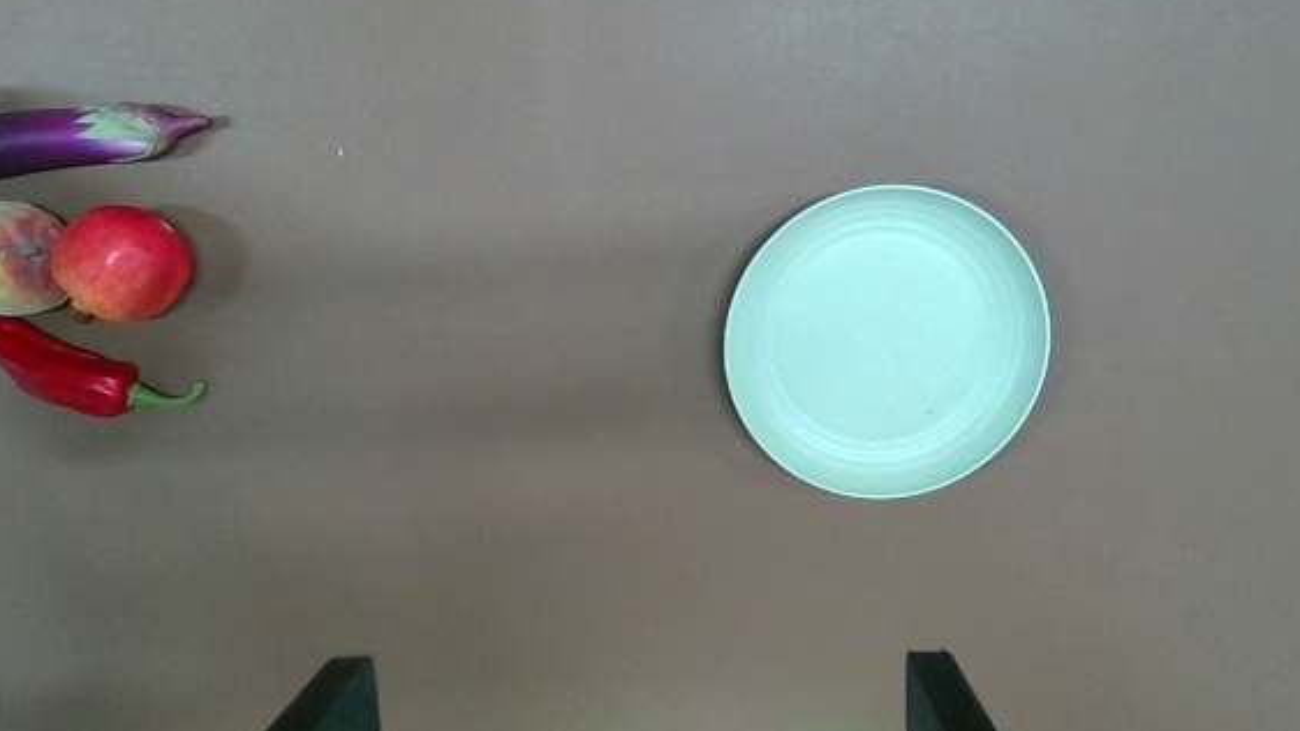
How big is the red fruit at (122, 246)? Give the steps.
Actual size ≈ 7.5 cm
Endpoints: (122, 207), (122, 320)
Size in the image = 320 - 207 = 113 px
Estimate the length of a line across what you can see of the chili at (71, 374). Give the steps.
Actual size ≈ 4.5 cm
Endpoints: (60, 406), (81, 347)
Size in the image = sqrt((81 - 60)^2 + (406 - 347)^2) = 63 px
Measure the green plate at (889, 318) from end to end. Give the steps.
Actual size ≈ 22.5 cm
Endpoints: (725, 342), (1049, 342)
Size in the image = 1049 - 725 = 324 px
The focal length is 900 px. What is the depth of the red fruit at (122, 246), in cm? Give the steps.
Depth = focal length * actual size / size in the image = 900 * 7.5 / 113 = 59.7 cm
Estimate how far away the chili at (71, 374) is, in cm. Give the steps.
Depth = focal length * actual size / size in the image = 900 * 4.5 / 63 = 64.3 cm
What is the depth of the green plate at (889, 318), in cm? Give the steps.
Depth = focal length * actual size / size in the image = 900 * 22.5 / 324 = 62.5 cm
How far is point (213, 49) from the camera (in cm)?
60.5
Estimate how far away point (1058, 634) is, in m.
0.702
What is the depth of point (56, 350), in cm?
64.0
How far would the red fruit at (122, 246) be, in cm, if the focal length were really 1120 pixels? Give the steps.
Depth = focal length * actual size / size in the image = 1120 * 7.5 / 113 = 74.3 cm
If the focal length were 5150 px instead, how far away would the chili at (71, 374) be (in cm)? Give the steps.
Depth = focal length * actual size / size in the image = 5150 * 4.5 / 63 = 367.9 cm
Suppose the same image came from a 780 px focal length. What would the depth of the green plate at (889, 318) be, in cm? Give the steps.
Depth = focal length * actual size / size in the image = 780 * 22.5 / 324 = 54.2 cm
